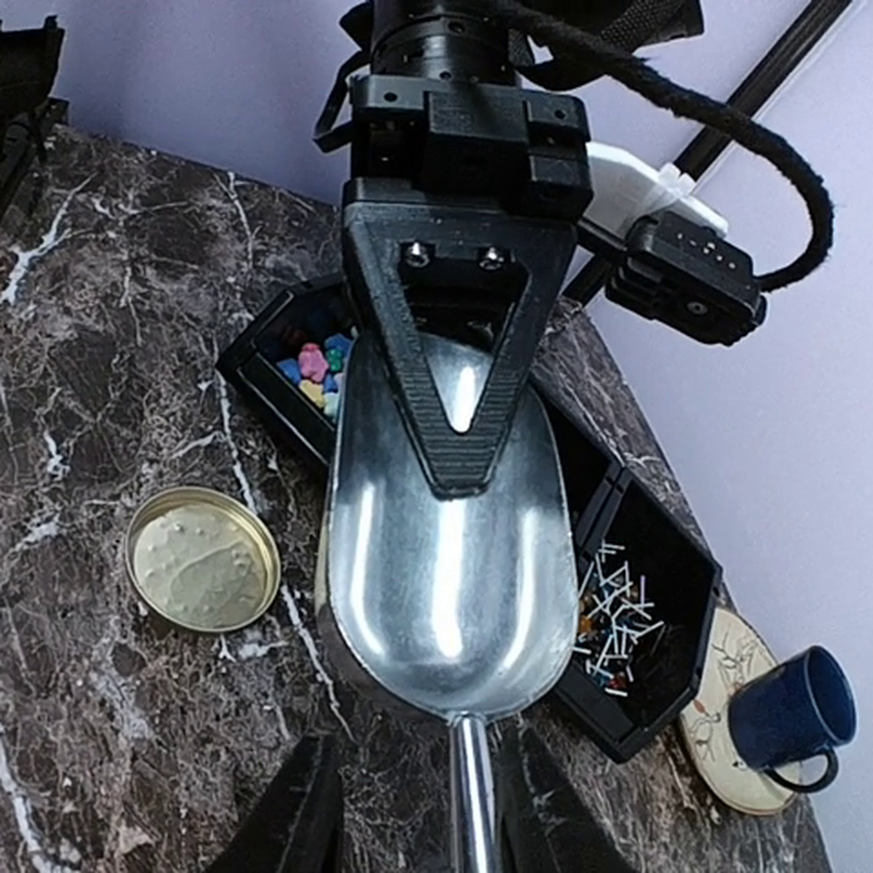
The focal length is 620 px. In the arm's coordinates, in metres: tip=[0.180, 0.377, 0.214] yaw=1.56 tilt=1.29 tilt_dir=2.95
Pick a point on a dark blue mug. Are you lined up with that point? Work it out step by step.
Dark blue mug: at (793, 713)
Going straight down, the gripper lands at: (171, 845)
Error right in the picture ≈ 0.418 m
Error up in the picture ≈ 0.098 m
Picture right, in the arm's axes = (cos(yaw), sin(yaw)) = (cos(1.56), sin(1.56)) = (0.011, 1.000)
Picture up, in the arm's axes = (-sin(yaw), cos(yaw)) = (-1.000, 0.011)
Move = error right · picture right + error up · picture up = 0.418 · (0.011, 1.000) + 0.098 · (-1.000, 0.011) = (-0.093, 0.419) m
Goal = tip + move = (0.180, 0.377) + (-0.093, 0.419) = (0.087, 0.796) m
Length of the move = √((-0.093)² + 0.419²) = 0.429 m
Lined up (within 0.02 m)? 0.429 ≥ 0.02, so no
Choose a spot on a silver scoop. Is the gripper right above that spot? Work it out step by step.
Silver scoop: at (446, 595)
Going straight down, the gripper lands at: (171, 845)
Error right in the picture ≈ 0.020 m
Error up in the picture ≈ 0.046 m
Picture right, in the arm's axes = (cos(yaw), sin(yaw)) = (cos(1.56), sin(1.56)) = (0.011, 1.000)
Picture up, in the arm's axes = (-sin(yaw), cos(yaw)) = (-1.000, 0.011)
Move = error right · picture right + error up · picture up = 0.020 · (0.011, 1.000) + 0.046 · (-1.000, 0.011) = (-0.046, 0.021) m
Goal = tip + move = (0.180, 0.377) + (-0.046, 0.021) = (0.134, 0.398) m
Length of the move = √((-0.046)² + 0.021²) = 0.051 m
Lined up (within 0.02 m)? 0.051 ≥ 0.02, so no
